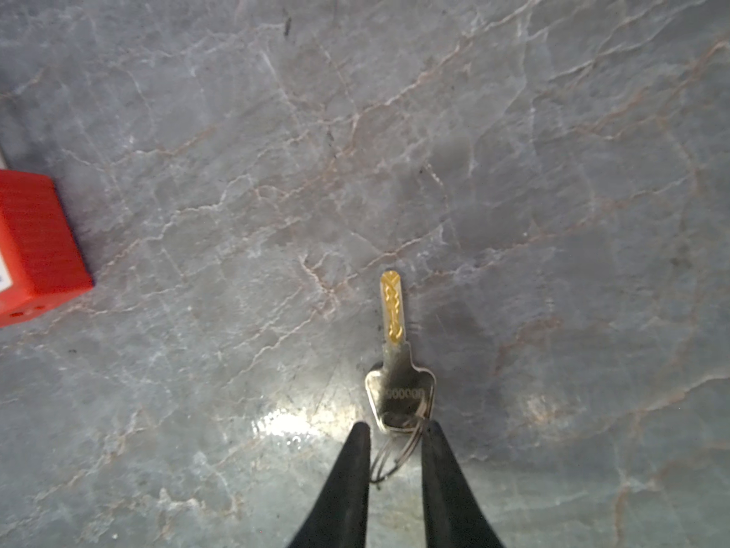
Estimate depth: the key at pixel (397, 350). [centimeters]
10.6cm.
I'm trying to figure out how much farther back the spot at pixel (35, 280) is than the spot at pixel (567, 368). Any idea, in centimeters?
2.5cm.
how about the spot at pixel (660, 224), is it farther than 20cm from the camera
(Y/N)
N.
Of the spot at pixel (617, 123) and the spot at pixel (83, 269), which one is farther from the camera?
The spot at pixel (83, 269).
